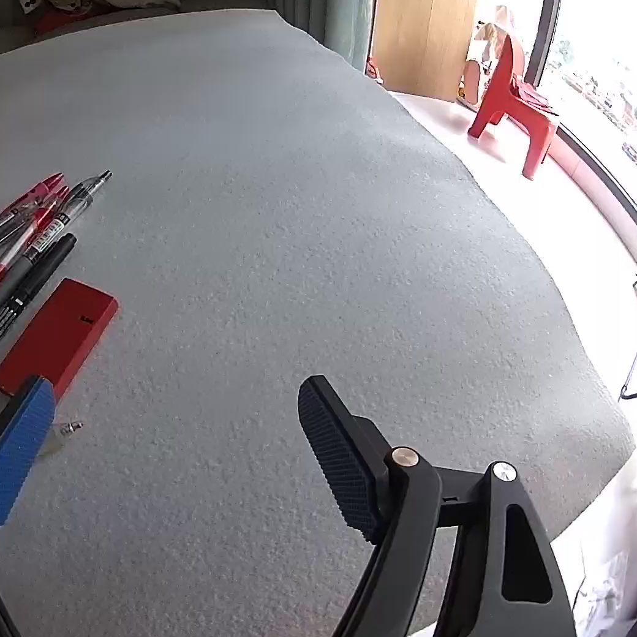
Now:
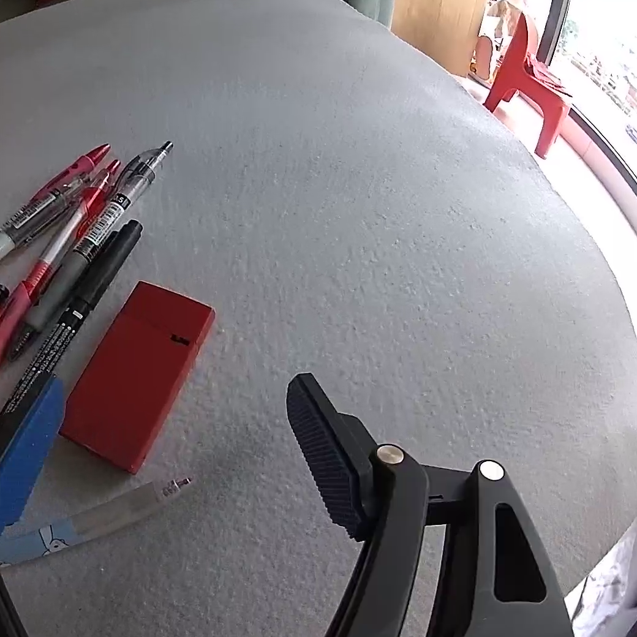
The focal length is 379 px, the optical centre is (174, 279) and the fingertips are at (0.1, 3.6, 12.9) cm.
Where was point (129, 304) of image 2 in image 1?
[55, 294]
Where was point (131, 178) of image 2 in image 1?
[73, 200]
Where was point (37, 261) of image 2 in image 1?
out of view
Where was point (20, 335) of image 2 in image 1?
out of view
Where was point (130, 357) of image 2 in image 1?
[49, 331]
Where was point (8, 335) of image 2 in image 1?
out of view
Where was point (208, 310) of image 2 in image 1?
[111, 299]
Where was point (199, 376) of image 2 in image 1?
[101, 349]
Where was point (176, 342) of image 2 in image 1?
[83, 322]
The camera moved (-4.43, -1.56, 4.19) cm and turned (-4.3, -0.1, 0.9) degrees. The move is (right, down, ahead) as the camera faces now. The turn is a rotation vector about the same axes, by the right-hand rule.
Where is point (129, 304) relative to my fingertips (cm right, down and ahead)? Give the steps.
Match in image 1: (55, 294)
Lens distortion: too large to triangulate
Depth: about 15.2 cm
Right of the camera = (x - centre x) * depth / focal length = (129 - 174) * 15.2 / 379 = -1.8 cm
Down from the camera = (y - centre y) * depth / focal length = (304 - 279) * 15.2 / 379 = 1.0 cm
From the fingertips = (right, down, depth) - fingertips = (-1.8, 1.0, 15.2) - (0.1, 3.6, 12.9) = (-1.9, -2.6, 2.3) cm
Is that point where the fingertips would close? no
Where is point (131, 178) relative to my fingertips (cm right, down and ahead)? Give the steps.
Match in image 1: (73, 200)
Lens distortion: small
Corrected for the turn = (73, 200) rotated by (4.3, 0.1, -0.9) degrees = (70, 171)
Disparity in x = 70 - 131 = -61 px
Pixels from centre = 70 - 174 = -104 px
Depth = (focal length * move right - pixels from centre * move ahead) / disparity = (379 * (-4.43) - (-104) * 4.19) / (-61) = (-1678.97 - (-435.76)) / (-61) = -1243.21 / (-61) = 20.4 cm
Right of the camera = (x - centre x) * depth / focal length = (131 - 174) * 20.4 / 379 = -2.3 cm
Down from the camera = (y - centre y) * depth / focal length = (178 - 279) * 20.4 / 379 = -5.4 cm
From the fingertips = (right, down, depth) - fingertips = (-2.3, -5.4, 20.4) - (0.1, 3.6, 12.9) = (-2.4, -9.0, 7.5) cm
Is that point where the fingertips would close? no
